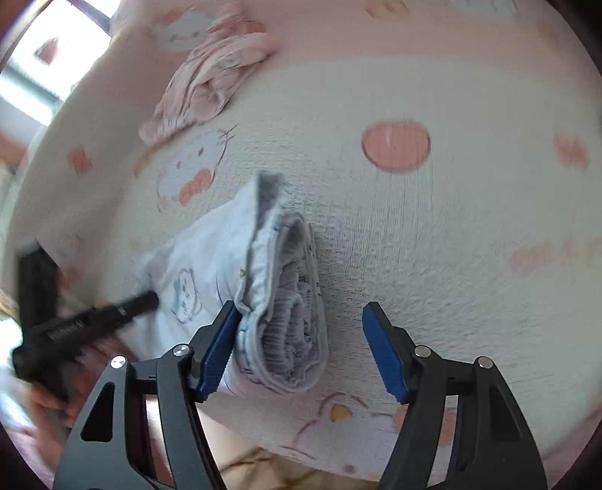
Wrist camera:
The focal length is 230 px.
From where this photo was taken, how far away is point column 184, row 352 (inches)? 3 inches
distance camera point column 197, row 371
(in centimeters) 7 centimeters
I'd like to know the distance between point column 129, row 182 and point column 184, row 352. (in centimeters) 38 centimeters
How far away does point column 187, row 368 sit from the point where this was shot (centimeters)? 7 centimeters
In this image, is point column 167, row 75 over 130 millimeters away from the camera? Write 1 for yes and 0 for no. 1
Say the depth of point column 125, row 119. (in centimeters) 28 centimeters
